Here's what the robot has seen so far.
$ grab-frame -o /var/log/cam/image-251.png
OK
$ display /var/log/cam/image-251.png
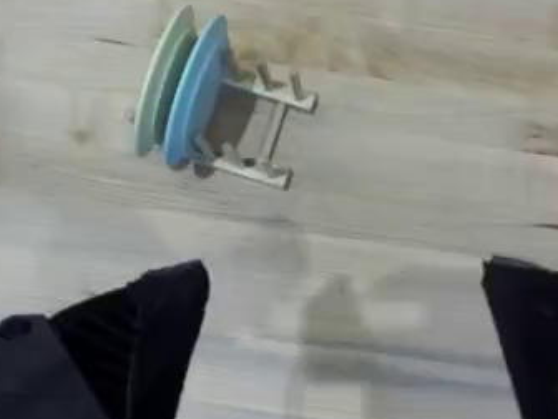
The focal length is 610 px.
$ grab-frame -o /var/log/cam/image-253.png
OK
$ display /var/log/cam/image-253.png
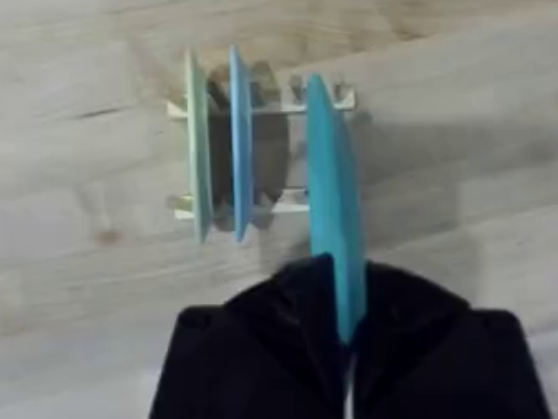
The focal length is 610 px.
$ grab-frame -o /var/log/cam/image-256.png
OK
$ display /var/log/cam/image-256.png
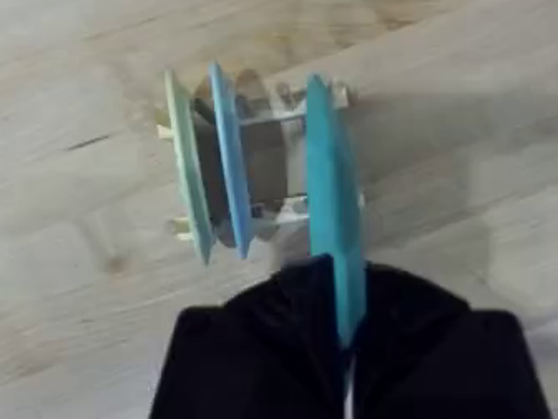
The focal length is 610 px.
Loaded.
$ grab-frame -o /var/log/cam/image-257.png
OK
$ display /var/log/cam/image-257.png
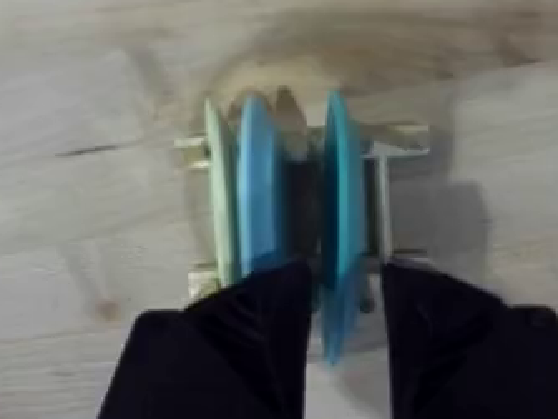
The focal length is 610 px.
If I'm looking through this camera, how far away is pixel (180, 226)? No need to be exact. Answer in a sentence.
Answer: As far as I can tell, pixel (180, 226) is 33 centimetres from the camera.
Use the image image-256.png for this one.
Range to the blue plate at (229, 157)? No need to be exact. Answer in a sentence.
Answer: Relative to the camera, the blue plate at (229, 157) sits at a depth of 30 centimetres.
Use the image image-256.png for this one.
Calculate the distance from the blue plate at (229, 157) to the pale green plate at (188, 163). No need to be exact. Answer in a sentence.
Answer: Going straight from the blue plate at (229, 157) to the pale green plate at (188, 163) covers 2 centimetres.
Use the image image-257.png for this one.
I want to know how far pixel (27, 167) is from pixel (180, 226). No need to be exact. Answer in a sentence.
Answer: Pixel (27, 167) and pixel (180, 226) sit about 8 centimetres from each other.
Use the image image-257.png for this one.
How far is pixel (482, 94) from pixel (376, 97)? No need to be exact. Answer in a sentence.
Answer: The real-world distance between pixel (482, 94) and pixel (376, 97) is approximately 6 centimetres.
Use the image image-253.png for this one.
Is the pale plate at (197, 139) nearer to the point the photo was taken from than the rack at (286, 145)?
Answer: yes
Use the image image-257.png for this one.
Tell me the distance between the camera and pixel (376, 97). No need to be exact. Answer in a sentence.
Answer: Pixel (376, 97) appears at a camera distance of 31 centimetres.
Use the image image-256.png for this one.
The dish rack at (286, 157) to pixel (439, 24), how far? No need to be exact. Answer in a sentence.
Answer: Taking depth into account, the dish rack at (286, 157) and pixel (439, 24) are 14 centimetres apart.
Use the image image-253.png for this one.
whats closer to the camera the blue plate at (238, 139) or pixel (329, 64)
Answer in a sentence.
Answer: Of the blue plate at (238, 139) and pixel (329, 64), the lower depth value goes to the blue plate at (238, 139).
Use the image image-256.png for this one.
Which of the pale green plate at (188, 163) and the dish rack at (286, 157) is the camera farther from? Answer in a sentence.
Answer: Comparing how far the pale green plate at (188, 163) and the dish rack at (286, 157) are from the camera, the farther is the dish rack.
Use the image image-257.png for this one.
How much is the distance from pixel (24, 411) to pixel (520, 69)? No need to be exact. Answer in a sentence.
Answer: From pixel (24, 411) to pixel (520, 69) it is 32 centimetres.
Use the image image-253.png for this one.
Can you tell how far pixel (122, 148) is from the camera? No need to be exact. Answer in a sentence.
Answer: Pixel (122, 148) lies at roughly 44 centimetres from the camera.
